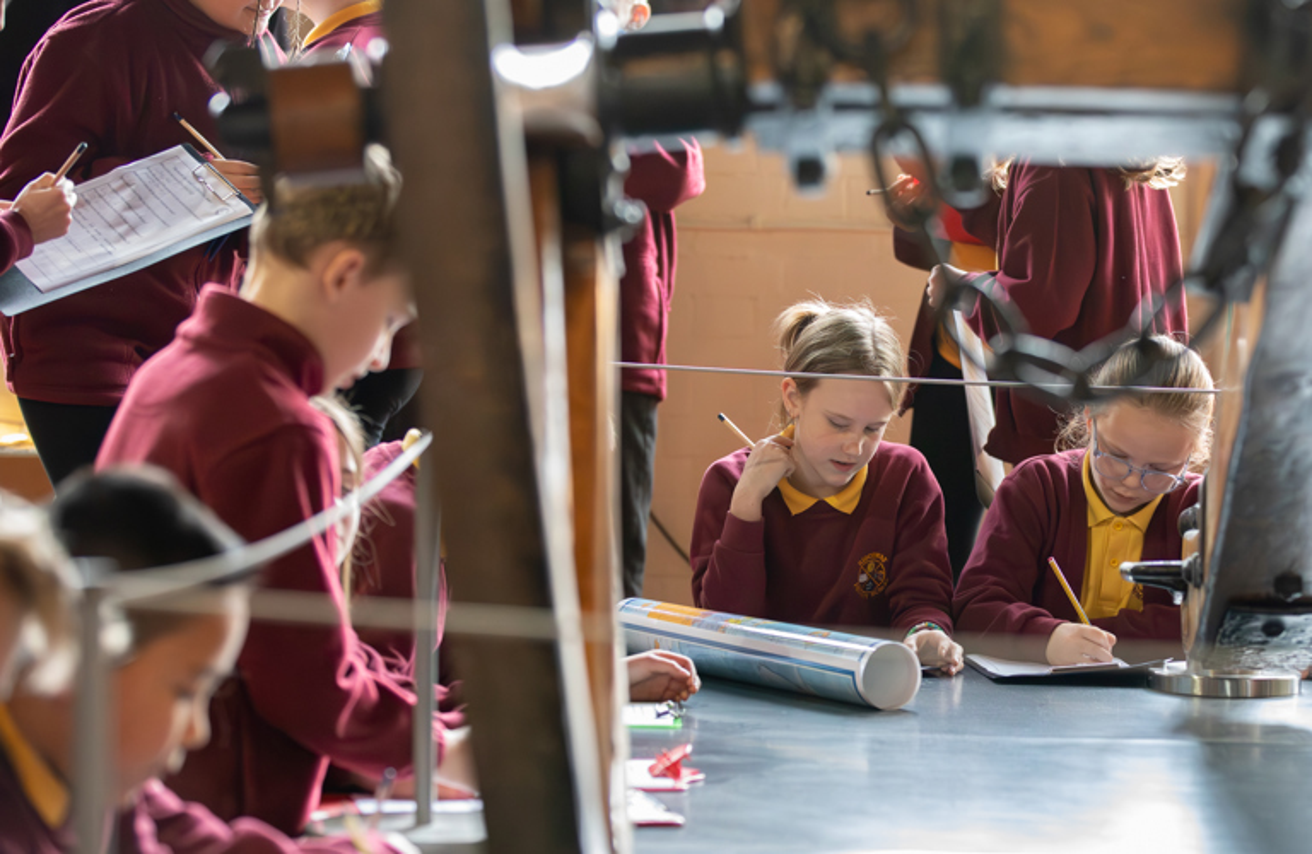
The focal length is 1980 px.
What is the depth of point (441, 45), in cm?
150.4
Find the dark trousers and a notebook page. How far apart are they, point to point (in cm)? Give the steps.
Dark trousers: at (948, 458), depth ≈ 391.5 cm
Notebook page: at (134, 217), depth ≈ 262.5 cm
Difference across the image ≈ 131.5 cm
Depth difference = 391.5 − 262.5 = 129.0 cm
Straight-line distance = √(difference across the image² + depth difference²) = √(131.5² + 129.0²) = 184.2 cm
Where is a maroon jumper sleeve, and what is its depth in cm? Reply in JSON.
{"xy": [306, 655], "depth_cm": 191.5}
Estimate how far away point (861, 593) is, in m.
3.24
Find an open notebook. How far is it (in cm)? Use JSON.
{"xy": [1053, 672], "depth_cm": 273.3}
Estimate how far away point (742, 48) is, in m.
1.58
